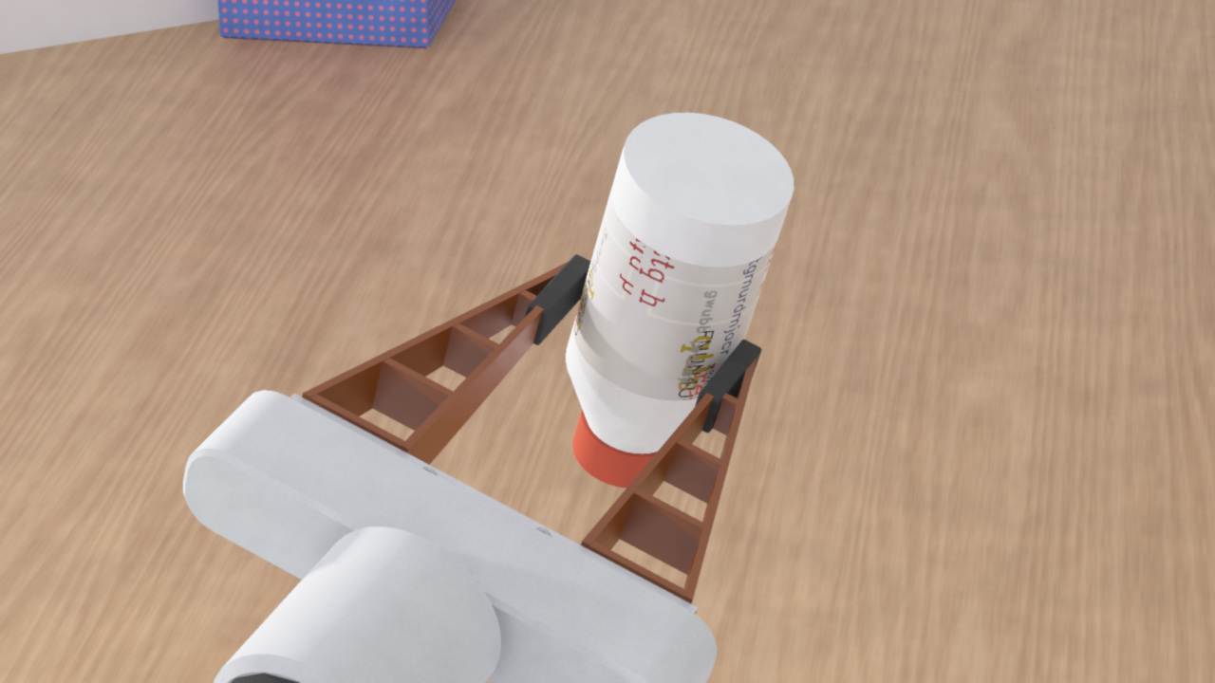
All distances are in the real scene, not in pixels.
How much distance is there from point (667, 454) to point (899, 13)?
2702 millimetres

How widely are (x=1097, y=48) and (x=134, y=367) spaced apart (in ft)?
3.959

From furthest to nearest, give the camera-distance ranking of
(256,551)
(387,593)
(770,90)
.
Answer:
(770,90) > (256,551) > (387,593)

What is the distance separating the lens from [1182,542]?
8.009 feet

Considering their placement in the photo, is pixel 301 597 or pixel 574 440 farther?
pixel 574 440

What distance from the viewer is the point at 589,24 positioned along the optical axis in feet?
11.366

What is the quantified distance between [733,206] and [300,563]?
0.501 ft

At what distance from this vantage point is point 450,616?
751 mm

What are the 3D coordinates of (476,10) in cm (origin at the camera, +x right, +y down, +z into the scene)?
(-14.8, -37.3, 350.4)

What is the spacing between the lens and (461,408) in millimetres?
835

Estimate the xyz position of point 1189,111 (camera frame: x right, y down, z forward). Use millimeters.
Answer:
(605, -239, 3226)

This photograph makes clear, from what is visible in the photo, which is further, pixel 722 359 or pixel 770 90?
pixel 770 90

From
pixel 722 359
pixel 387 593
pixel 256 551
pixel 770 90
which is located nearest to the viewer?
pixel 387 593

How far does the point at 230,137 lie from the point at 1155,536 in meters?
1.159

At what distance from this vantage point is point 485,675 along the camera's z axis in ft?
2.515

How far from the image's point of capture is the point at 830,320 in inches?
110.10

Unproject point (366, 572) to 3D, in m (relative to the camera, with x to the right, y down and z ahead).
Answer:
(-0.058, 0.056, 0.750)

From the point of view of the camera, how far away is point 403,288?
9.387 ft

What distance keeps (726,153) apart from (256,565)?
1610 millimetres

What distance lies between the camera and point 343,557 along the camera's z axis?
759mm

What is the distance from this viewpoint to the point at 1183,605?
2.357 metres

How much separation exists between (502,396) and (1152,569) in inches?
23.25
